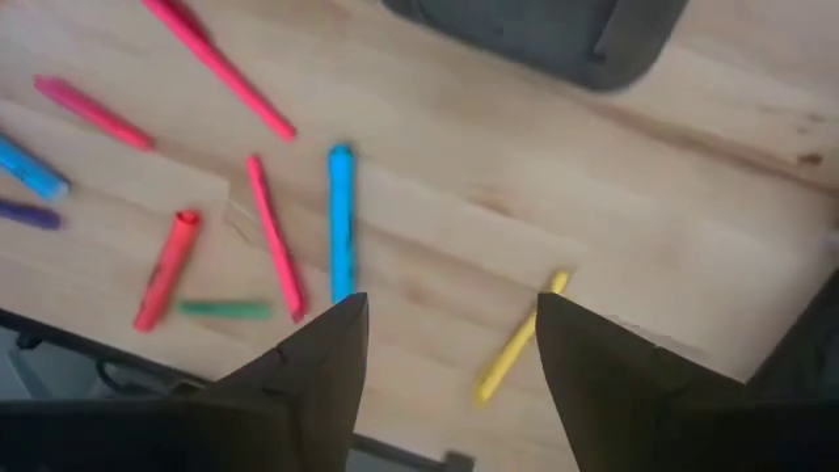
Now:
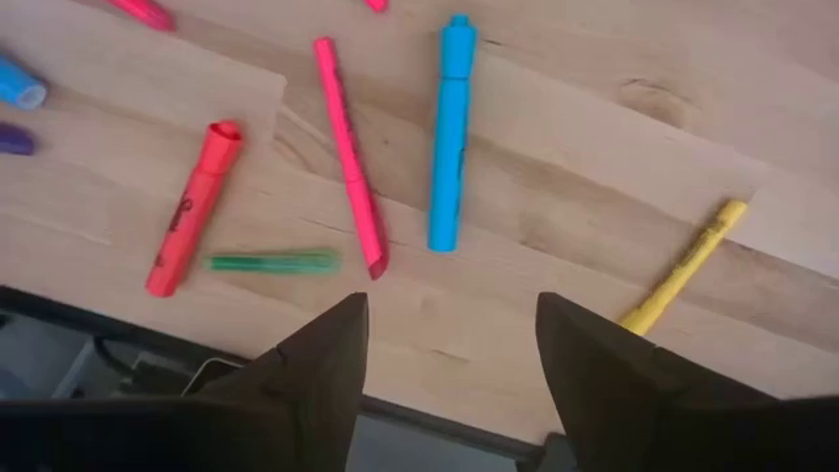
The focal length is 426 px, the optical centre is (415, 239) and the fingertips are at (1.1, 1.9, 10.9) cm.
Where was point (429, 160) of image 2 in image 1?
[328, 237]
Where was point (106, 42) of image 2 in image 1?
[109, 156]
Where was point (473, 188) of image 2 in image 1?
[365, 259]
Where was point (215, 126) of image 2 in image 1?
[180, 213]
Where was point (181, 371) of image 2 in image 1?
[161, 389]
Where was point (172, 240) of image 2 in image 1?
[152, 291]
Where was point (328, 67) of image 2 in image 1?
[256, 175]
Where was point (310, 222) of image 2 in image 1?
[249, 280]
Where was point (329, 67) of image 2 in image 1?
[256, 175]
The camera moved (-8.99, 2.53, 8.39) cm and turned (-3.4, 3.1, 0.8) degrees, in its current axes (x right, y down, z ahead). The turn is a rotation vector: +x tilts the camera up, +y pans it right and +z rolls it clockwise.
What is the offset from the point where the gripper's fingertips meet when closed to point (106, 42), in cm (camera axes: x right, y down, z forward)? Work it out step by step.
In image 1: (109, 156)
Lens distortion: small
Corrected for the turn = (109, 156) rotated by (3.4, -3.1, -0.8) degrees = (67, 130)
Shift in y = 130 − 42 = 88 px
Pixels from centre = 130 − 239 = -109 px
Depth = (focal length × move down − pixels from centre × move ahead) ÷ shift = (426 × 2.53 − (-109) × 8.39) ÷ 88 = (1077.78 − (-914.51)) ÷ 88 = 1992.29 ÷ 88 = 22.6 cm
Right of the camera ≈ -16.6 cm
Down from the camera ≈ -10.7 cm
Offset = (right, down, depth) − fingertips = (-16.6, -10.7, 22.6) − (1.1, 1.9, 10.9) = (-17.7, -12.6, 11.7) cm
Between the fingers? no
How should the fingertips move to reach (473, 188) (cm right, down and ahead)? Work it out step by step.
In image 1: (365, 259)
Lens distortion: small
Corrected for the turn = (365, 259) rotated by (3.4, -3.1, -0.8) degrees = (342, 235)
Shift in x = 342 − 473 = -131 px
Pixels from centre = 342 − 415 = -73 px
Depth = (focal length × move right − pixels from centre × move ahead) ÷ shift = (426 × (-8.99) − (-73) × 8.39) ÷ (-131) = (-3829.74 − (-612.47)) ÷ (-131) = -3217.27 ÷ (-131) = 24.6 cm
Right of the camera = (x − centre x) × depth ÷ focal length = (473 − 415) × 24.6 ÷ 426 = 3.3 cm
Down from the camera = (y − centre y) × depth ÷ focal length = (188 − 239) × 24.6 ÷ 426 = -2.9 cm
Offset = (right, down, depth) − fingertips = (3.3, -2.9, 24.6) − (1.1, 1.9, 10.9) = (2.2, -4.8, 13.7) cm
Between the fingers? no
